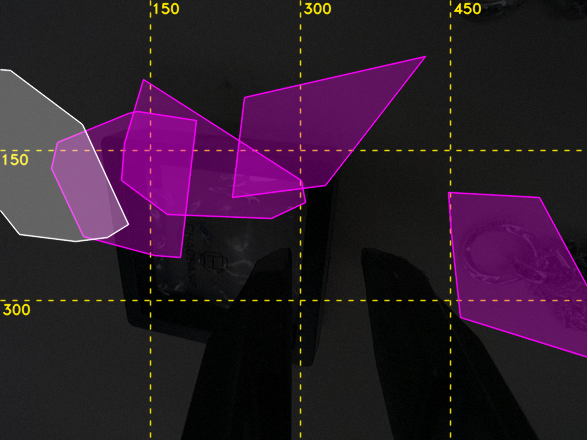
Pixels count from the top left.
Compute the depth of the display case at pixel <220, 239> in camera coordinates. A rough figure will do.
~0.12 m

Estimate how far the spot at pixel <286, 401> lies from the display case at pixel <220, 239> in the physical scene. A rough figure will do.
~0.07 m

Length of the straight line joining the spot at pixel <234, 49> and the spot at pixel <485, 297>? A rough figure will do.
~0.12 m

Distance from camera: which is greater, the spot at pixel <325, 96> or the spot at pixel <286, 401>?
The spot at pixel <325, 96>

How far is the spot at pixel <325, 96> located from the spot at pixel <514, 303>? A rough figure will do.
~0.10 m

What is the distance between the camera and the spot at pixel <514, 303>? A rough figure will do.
~0.12 m

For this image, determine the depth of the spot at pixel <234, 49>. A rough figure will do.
~0.11 m

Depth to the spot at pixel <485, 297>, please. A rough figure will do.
~0.13 m

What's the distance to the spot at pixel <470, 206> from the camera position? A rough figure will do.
~0.12 m

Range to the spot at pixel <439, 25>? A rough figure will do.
~0.10 m

